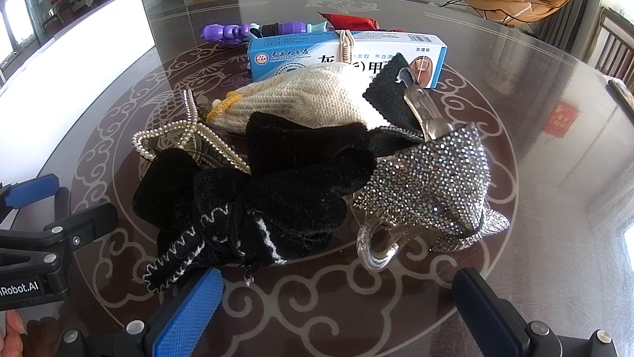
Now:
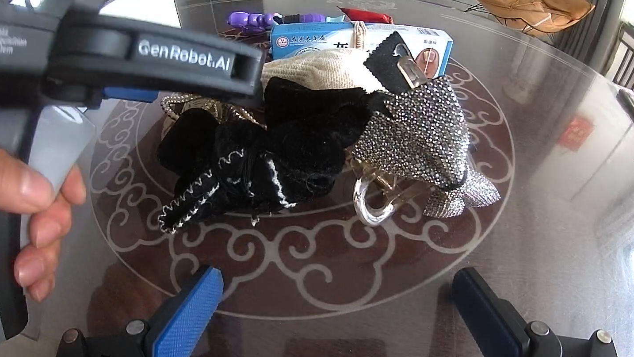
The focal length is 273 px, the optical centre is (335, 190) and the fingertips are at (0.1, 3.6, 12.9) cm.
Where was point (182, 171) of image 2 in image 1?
[163, 224]
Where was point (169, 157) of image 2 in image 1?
[146, 209]
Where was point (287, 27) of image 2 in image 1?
[266, 41]
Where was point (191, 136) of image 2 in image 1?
[168, 184]
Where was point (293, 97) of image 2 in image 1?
[281, 140]
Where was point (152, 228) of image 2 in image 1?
[139, 281]
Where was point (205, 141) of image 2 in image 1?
[184, 190]
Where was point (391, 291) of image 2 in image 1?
[402, 337]
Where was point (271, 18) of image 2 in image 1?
[247, 30]
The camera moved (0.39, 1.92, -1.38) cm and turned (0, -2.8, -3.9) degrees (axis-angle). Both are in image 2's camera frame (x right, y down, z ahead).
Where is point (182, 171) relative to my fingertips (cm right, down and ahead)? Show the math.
Same point in image 1: (163, 224)
Lens distortion: too large to triangulate
Depth ≈ 12.3 cm
Right of the camera ≈ -7.8 cm
Down from the camera ≈ -1.0 cm
Offset = (right, down, depth) - fingertips = (-7.8, -1.0, 12.3) - (0.1, 3.6, 12.9) = (-7.9, -4.6, -0.6) cm
Between the fingers? no
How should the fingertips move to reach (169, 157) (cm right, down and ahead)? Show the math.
Same point in image 1: (146, 209)
Lens distortion: too large to triangulate
Depth ≈ 12.0 cm
Right of the camera ≈ -8.5 cm
Down from the camera ≈ -1.7 cm
Offset = (right, down, depth) - fingertips = (-8.5, -1.7, 12.0) - (0.1, 3.6, 12.9) = (-8.6, -5.3, -0.9) cm
Between the fingers? no
